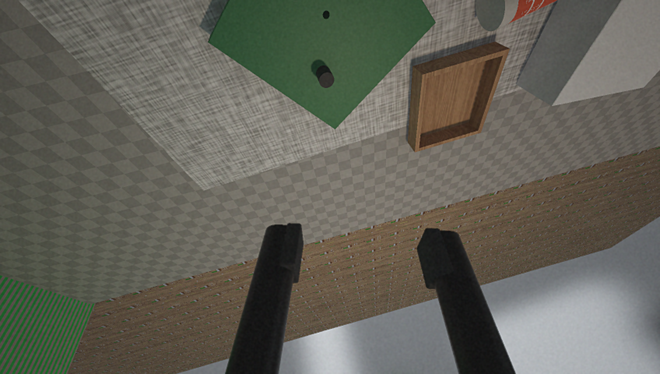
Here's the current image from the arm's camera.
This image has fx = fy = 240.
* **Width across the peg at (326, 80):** 0.7 inches
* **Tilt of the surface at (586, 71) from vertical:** 90 deg
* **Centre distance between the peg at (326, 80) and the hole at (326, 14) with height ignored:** 2.5 inches
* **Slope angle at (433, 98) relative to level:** 0 deg
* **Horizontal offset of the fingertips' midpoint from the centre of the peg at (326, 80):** 2.5 inches
